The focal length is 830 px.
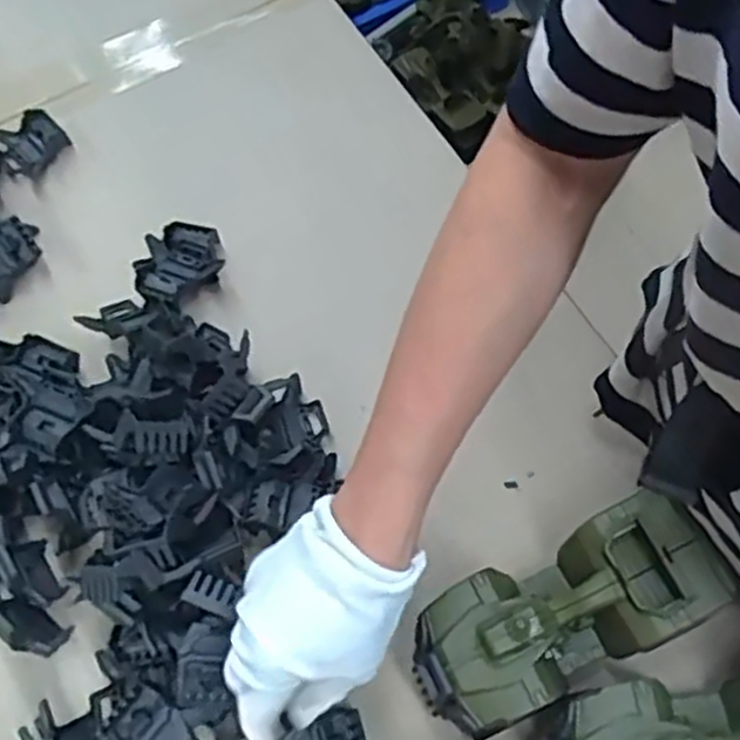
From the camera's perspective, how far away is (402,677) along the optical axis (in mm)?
516

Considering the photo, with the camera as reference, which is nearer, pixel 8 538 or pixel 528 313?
pixel 528 313

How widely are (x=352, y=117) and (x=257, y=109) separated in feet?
0.384

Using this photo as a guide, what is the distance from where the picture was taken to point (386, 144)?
935 millimetres

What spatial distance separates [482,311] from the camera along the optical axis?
394mm

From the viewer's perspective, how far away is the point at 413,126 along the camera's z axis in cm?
94.6

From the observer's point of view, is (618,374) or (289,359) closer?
(618,374)

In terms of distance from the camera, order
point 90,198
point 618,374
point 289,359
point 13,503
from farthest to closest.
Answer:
point 289,359 → point 90,198 → point 13,503 → point 618,374

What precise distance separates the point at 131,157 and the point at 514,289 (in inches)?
19.36

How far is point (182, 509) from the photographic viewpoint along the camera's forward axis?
1.675 ft

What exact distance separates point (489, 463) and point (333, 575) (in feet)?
0.594

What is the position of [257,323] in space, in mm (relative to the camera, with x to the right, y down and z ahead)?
(-118, -50, 901)

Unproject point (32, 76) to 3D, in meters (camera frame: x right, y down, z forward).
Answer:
(-0.289, -0.253, 0.746)

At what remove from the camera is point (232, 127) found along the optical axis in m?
0.818

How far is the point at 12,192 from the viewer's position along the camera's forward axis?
0.704 metres

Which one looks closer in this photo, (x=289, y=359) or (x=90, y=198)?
(x=90, y=198)

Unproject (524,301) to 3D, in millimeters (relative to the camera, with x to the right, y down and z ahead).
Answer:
(76, -33, 401)

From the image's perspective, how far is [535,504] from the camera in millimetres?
560

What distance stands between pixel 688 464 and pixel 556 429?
0.182 metres

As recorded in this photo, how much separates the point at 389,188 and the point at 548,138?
23.14 inches

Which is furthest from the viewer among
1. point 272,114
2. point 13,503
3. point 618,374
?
point 272,114

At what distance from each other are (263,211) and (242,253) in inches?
1.93

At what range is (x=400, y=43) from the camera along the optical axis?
4.449 ft
